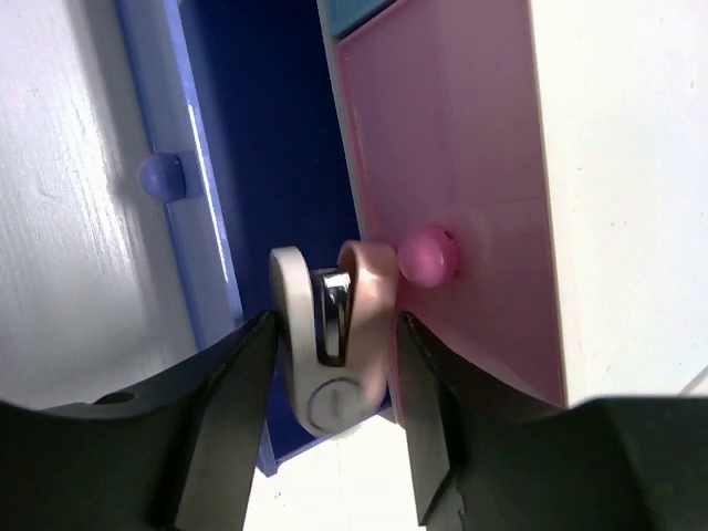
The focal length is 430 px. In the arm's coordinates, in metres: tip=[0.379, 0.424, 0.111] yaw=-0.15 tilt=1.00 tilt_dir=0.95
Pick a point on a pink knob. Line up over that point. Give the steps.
Pink knob: at (428, 254)
Where the gripper would land: (336, 320)
Offset right in the picture ≈ 0.011 m
Offset up in the picture ≈ 0.023 m
Picture right, in the arm's axes = (cos(yaw), sin(yaw)) = (cos(-0.15), sin(-0.15)) = (0.989, -0.149)
Picture up, in the arm's axes = (-sin(yaw), cos(yaw)) = (0.149, 0.989)
Move = offset right × picture right + offset up × picture up = 0.011 × (0.989, -0.149) + 0.023 × (0.149, 0.989) = (0.014, 0.021) m
Target = tip + move = (0.379, 0.424) + (0.014, 0.021) = (0.393, 0.445) m
Length of the move = √(0.014² + 0.021²) = 0.025 m
Lined up already (within 0.02 m)? 0.025 ≥ 0.02, so no
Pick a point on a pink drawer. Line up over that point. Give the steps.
Pink drawer: at (438, 76)
Where the gripper would land: (336, 320)
Offset right in the picture ≈ 0.006 m
Offset up in the picture ≈ 0.070 m
Picture right, in the arm's axes = (cos(yaw), sin(yaw)) = (cos(-0.15), sin(-0.15)) = (0.989, -0.149)
Picture up, in the arm's axes = (-sin(yaw), cos(yaw)) = (0.149, 0.989)
Move = offset right × picture right + offset up × picture up = 0.006 × (0.989, -0.149) + 0.070 × (0.149, 0.989) = (0.016, 0.068) m
Target = tip + move = (0.379, 0.424) + (0.016, 0.068) = (0.395, 0.492) m
Length of the move = √(0.016² + 0.068²) = 0.070 m
Lined up already (within 0.02 m)? 0.070 ≥ 0.02, so no
